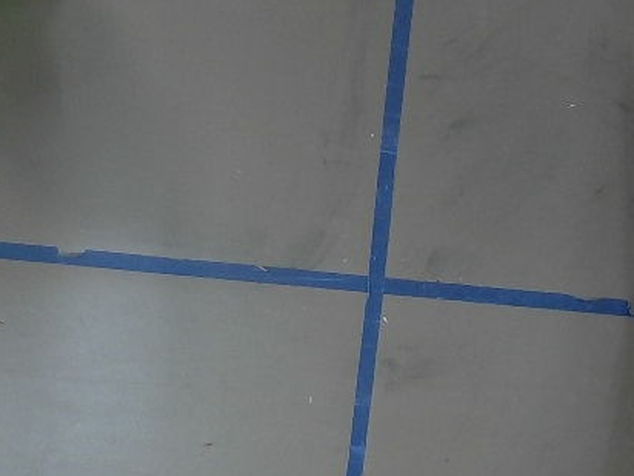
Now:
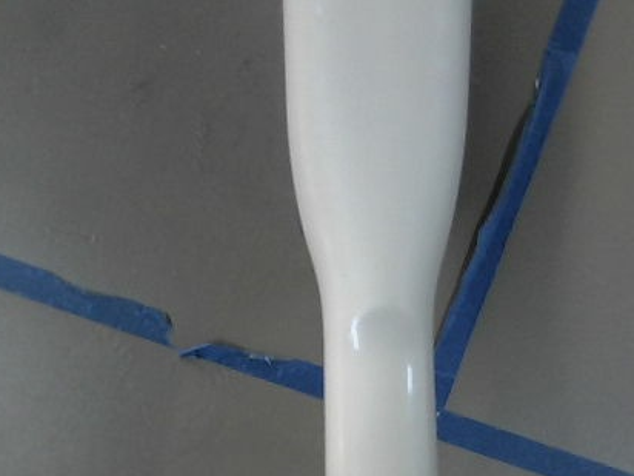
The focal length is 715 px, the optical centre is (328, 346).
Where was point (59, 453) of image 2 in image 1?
[584, 383]
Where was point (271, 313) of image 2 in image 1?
out of view
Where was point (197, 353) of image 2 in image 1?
out of view
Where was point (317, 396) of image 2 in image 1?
out of view
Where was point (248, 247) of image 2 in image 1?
out of view
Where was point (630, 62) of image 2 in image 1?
out of view
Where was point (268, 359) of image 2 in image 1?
out of view
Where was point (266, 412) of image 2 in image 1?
out of view
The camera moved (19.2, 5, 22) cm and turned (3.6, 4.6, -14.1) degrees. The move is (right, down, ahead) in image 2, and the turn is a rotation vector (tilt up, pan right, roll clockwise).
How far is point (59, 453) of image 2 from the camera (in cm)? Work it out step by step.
In image 1: (584, 383)
Lens distortion: small
With the camera's turn undone = (584, 383) rotated by (-3.6, -4.6, 14.1) degrees = (501, 480)
Parallax in x = 501 − 59 = 442 px
Pixels from centre = 501 − 328 = 173 px
Depth = (focal length × move right − pixels from centre × move ahead) / parallax = (715 × 19.2 − 173 × 22) / 442 = (13728 − 3806) / 442 = 9922 / 442 = 22.4 cm
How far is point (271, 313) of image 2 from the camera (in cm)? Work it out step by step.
In image 1: out of view, so can't triangulate
Depth ≈ 22.0 cm
